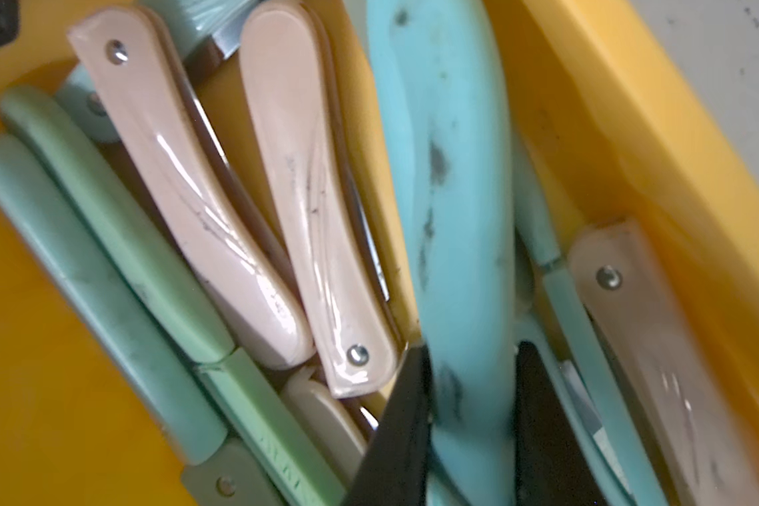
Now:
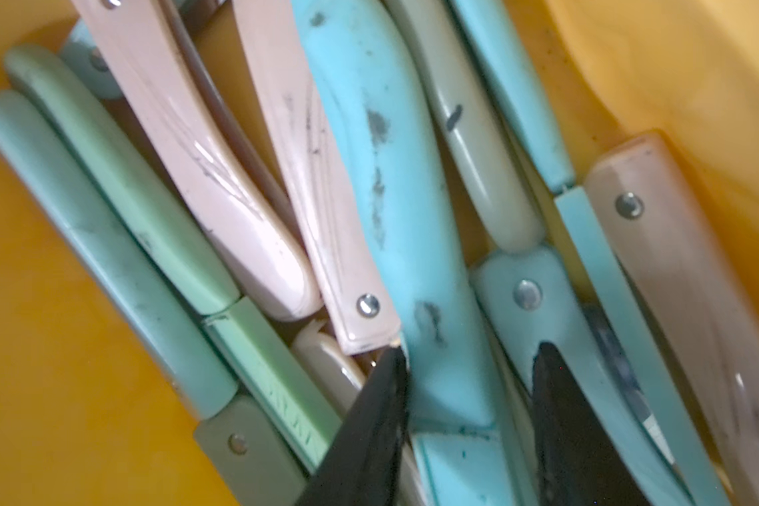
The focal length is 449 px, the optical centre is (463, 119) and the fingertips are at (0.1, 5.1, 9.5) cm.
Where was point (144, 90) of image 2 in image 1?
[147, 144]
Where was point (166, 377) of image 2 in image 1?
[157, 423]
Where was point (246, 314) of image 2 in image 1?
[240, 365]
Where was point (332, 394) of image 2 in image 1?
[320, 439]
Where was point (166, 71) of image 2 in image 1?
[170, 126]
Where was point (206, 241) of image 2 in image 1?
[202, 292]
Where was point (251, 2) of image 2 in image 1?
[260, 62]
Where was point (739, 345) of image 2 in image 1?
[700, 405]
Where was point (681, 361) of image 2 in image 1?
[649, 417]
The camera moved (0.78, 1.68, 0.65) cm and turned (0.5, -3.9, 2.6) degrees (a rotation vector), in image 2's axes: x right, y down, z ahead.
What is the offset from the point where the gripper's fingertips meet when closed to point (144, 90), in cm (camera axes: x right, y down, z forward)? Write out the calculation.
Same point in image 1: (147, 144)
Lens distortion: small
Without the rotation = (147, 144) rotated by (-0.5, 3.9, -2.6) degrees = (192, 160)
Disparity in y = 160 − 90 = 70 px
Pixels from centre = 160 − 119 = 41 px
Depth = (focal length × move down − pixels from centre × move ahead) / disparity = (449 × 1.68 − 41 × 0.65) / 70 = (754.32 − 26.65) / 70 = 727.67 / 70 = 10.4 cm
Right of the camera = (x − centre x) × depth / focal length = (144 − 463) × 10.4 / 449 = -7.4 cm
Down from the camera = (y − centre y) × depth / focal length = (90 − 119) × 10.4 / 449 = -0.7 cm
Offset = (right, down, depth) − fingertips = (-7.4, -0.7, 10.4) − (0.1, 5.1, 9.5) = (-7.5, -5.8, 0.9) cm
Between the fingers? no
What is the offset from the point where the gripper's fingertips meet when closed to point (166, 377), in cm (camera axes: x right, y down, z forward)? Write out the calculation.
Same point in image 1: (157, 423)
Lens distortion: small
Without the rotation = (157, 423) rotated by (-0.5, 3.9, -2.6) degrees = (212, 428)
Disparity in y = 428 − 377 = 51 px
Pixels from centre = 428 − 119 = 309 px
Depth = (focal length × move down − pixels from centre × move ahead) / disparity = (449 × 1.68 − 309 × 0.65) / 51 = (754.32 − 200.85) / 51 = 553.47 / 51 = 10.9 cm
Right of the camera ≈ -7.3 cm
Down from the camera ≈ 5.9 cm
Offset = (right, down, depth) − fingertips = (-7.3, 5.9, 10.9) − (0.1, 5.1, 9.5) = (-7.4, 0.8, 1.4) cm
Between the fingers? no
